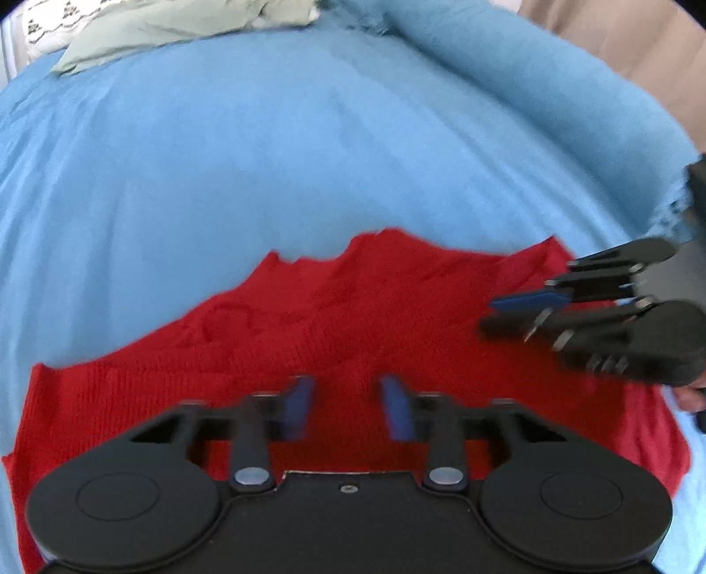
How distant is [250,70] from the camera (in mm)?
371

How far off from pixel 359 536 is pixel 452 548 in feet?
0.051

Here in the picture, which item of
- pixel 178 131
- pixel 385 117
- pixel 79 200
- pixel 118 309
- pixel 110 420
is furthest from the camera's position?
pixel 385 117

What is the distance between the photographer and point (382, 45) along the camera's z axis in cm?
55.9

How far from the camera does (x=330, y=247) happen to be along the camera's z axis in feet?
0.676

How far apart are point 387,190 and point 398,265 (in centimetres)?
8.8

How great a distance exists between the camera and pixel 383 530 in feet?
0.153

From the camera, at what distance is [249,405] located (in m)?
0.093

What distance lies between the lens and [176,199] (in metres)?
0.209

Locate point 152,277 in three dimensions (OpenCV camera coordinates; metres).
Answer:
(-0.119, -0.019, 0.172)

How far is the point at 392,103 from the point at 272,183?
0.235 metres

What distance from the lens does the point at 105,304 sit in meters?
0.155

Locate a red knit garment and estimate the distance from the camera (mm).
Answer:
(309, 335), 158 mm

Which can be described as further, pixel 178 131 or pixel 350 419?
pixel 178 131

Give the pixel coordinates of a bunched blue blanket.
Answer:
(552,92)

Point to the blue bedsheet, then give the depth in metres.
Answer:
[309, 145], 0.270 metres

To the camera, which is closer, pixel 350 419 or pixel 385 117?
pixel 350 419

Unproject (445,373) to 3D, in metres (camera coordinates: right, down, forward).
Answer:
(0.049, 0.033, 0.164)

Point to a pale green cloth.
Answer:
(168, 31)

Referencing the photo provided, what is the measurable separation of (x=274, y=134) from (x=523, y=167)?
27.8cm

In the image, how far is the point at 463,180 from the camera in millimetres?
280
